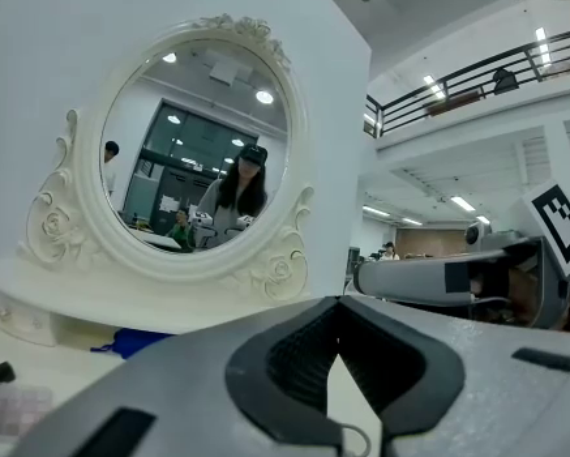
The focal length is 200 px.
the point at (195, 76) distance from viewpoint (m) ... 0.427
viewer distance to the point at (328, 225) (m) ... 0.578
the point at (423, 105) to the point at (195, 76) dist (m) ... 3.459
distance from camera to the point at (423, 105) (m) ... 2.287
